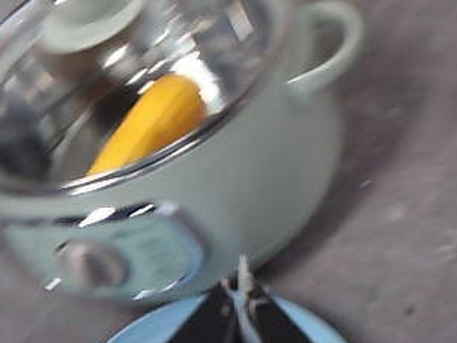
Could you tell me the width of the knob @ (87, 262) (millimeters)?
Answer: Close to 41mm.
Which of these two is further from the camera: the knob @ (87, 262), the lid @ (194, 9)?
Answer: That would be the lid.
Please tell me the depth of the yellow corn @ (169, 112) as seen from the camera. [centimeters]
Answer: 46.4cm or so.
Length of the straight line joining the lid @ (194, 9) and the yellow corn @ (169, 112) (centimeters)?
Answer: approx 9.0cm
